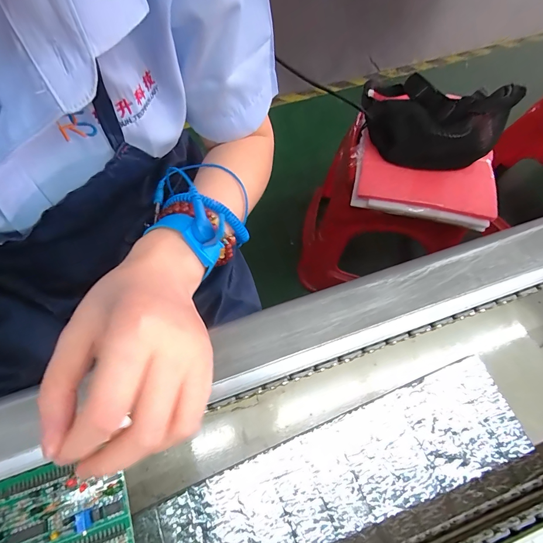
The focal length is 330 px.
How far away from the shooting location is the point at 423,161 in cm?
62.2

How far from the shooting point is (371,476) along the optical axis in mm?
288

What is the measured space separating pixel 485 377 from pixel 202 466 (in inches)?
11.11

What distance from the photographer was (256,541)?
26.8cm

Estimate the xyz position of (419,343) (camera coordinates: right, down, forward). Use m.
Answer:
(0.157, 0.076, 0.347)

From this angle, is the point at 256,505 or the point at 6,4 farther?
the point at 256,505

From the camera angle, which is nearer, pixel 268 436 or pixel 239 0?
pixel 239 0

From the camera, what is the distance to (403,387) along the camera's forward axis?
31.9 centimetres

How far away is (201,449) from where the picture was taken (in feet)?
0.99

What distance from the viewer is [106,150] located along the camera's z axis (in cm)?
24.0

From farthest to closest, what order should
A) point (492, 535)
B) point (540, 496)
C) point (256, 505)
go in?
point (256, 505) > point (540, 496) > point (492, 535)

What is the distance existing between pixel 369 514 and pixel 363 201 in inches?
19.64

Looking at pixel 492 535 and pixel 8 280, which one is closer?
pixel 492 535

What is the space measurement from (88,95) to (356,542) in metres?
0.36

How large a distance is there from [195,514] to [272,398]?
0.367ft

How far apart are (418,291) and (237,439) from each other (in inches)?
8.22

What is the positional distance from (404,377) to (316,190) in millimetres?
818

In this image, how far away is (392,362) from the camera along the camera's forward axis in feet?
1.09

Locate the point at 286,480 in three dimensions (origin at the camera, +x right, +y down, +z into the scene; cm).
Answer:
(1.3, 18.2, 28.5)

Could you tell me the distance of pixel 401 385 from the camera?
32.0cm

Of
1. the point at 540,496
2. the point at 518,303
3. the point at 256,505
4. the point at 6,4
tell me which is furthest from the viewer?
the point at 518,303

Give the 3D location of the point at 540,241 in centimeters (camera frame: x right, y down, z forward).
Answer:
(21.1, -2.4, 25.7)

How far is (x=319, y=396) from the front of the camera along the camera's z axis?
0.32m
